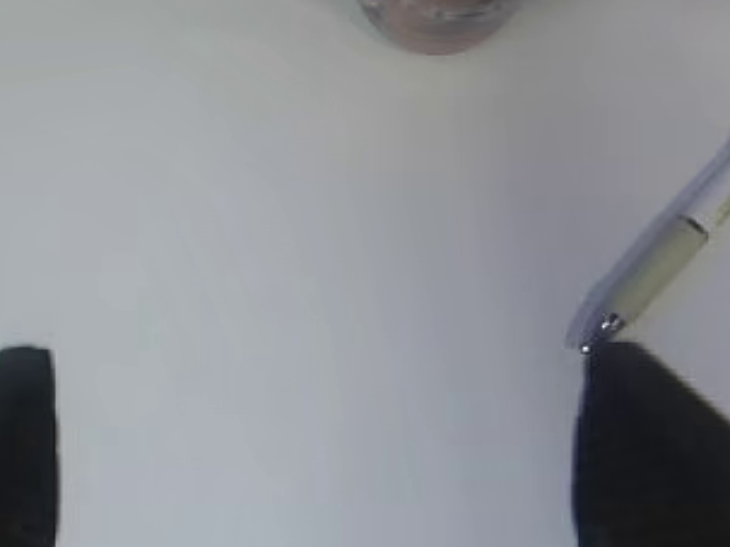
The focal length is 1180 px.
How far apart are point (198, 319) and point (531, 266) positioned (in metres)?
0.11

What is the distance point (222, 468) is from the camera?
39.1cm

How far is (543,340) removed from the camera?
0.40m

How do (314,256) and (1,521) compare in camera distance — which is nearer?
(1,521)

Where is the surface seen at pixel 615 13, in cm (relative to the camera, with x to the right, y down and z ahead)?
(8.6, -8.9, 40.3)

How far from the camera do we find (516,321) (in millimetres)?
397

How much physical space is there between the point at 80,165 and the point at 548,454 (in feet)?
0.59

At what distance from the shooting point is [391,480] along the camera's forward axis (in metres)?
0.39

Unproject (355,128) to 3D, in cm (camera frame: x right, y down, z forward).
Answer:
(-0.3, -4.9, 39.7)

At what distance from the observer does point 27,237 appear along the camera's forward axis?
1.285 ft

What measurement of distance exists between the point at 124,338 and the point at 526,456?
13.5 centimetres

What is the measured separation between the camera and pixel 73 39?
0.40 m

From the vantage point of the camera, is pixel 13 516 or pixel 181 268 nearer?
pixel 13 516

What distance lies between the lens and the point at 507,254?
39.7cm

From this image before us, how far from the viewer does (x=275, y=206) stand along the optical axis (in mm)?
395

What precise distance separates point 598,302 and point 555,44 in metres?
0.09

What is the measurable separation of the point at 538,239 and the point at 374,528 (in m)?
0.11

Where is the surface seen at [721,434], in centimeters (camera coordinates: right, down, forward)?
(2.9, 1.3, 10.2)

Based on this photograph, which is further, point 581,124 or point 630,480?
point 581,124

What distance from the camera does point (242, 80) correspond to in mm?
397

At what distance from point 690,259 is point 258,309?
0.461 ft
